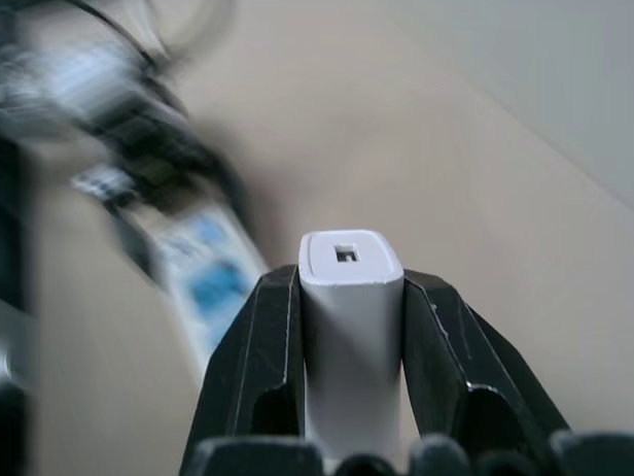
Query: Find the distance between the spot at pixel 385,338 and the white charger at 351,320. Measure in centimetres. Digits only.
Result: 0.9
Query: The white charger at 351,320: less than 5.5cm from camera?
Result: No.
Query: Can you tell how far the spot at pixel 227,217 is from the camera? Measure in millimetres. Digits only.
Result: 258
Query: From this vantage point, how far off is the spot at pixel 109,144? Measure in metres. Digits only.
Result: 0.244
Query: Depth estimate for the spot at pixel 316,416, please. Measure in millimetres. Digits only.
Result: 89
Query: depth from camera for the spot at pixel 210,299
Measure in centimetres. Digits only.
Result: 23.0
